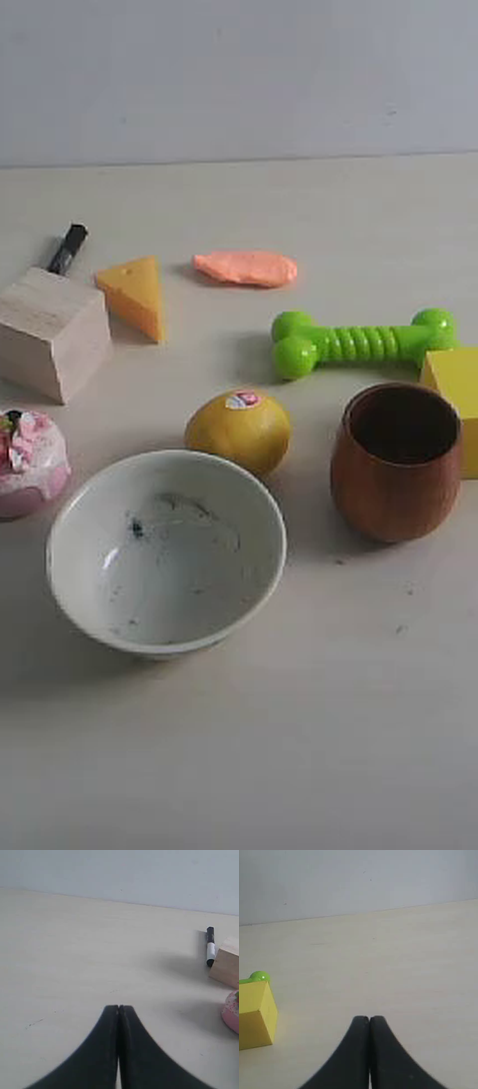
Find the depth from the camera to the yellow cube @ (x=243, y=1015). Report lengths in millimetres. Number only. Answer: 328
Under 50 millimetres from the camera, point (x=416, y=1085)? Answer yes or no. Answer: No.
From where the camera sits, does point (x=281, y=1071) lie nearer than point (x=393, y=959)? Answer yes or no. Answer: Yes.
